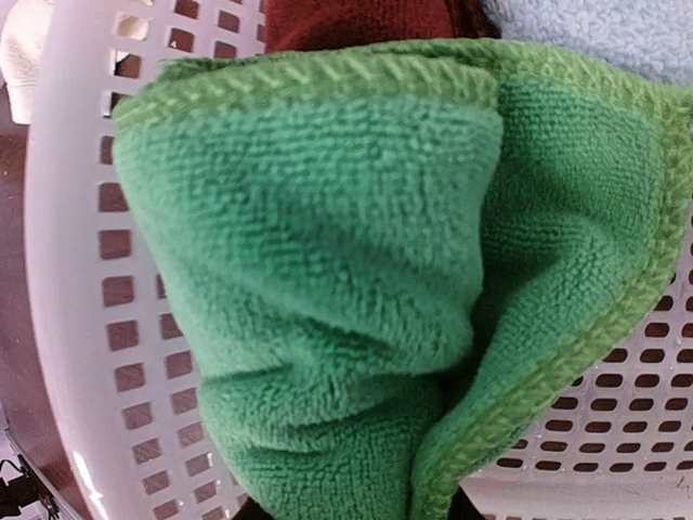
**What's the range from the camera to pixel <351, 471>, in cm?**
Maybe 5.4 cm.

**pixel <536, 454> or pixel <547, 199> nearer to camera**
Pixel <547, 199> is nearer.

**Please estimate how far pixel <351, 471> lies from pixel <421, 405>. (Unit: cm)**
That's roughly 1.7 cm.

**checking depth order, pixel <601, 478> or pixel <83, 353> nearer the camera?**
Pixel <83, 353> is closer to the camera.

**How far off is pixel <406, 371> from whoever took this picture, in cm?**
5.8 cm, roughly.

**How far away does pixel <421, 405> sit from the point where this was shot, in cm?**
I'd estimate 6.2 cm.

**Roughly how far is pixel <547, 199> from pixel <601, 478> in the actual scene, in cm?**
The distance is about 12.2 cm.

**Any idea how far pixel <406, 371> is from pixel <83, 353>, in cm?**
6.6 cm or so.

